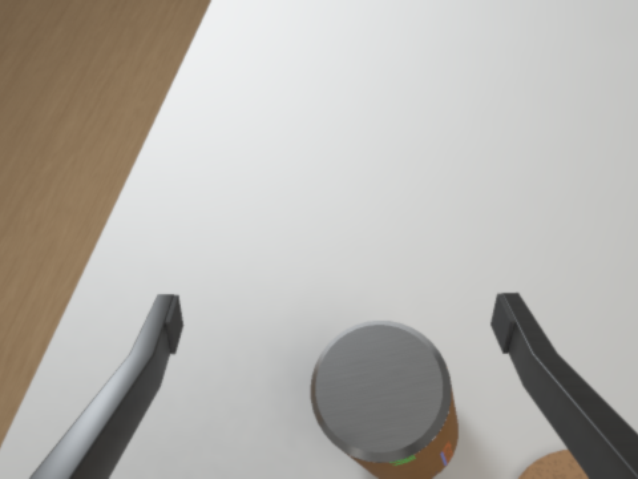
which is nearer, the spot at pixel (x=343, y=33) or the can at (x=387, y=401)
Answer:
can at (x=387, y=401)
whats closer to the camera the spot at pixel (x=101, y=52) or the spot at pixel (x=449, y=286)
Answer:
spot at pixel (x=449, y=286)
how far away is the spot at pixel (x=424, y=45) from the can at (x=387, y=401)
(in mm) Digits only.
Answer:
386
